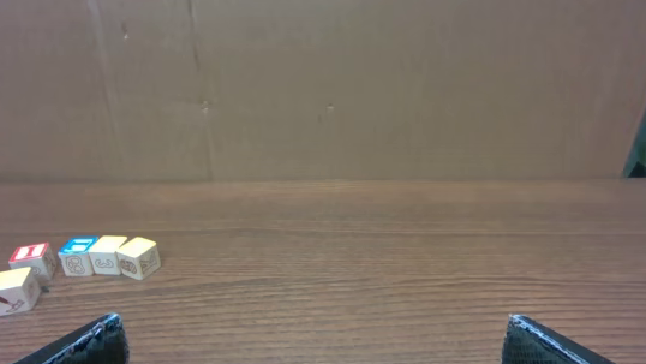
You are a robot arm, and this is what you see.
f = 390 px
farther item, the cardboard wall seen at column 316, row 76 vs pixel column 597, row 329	the cardboard wall seen at column 316, row 76
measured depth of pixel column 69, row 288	390 millimetres
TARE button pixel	not visible
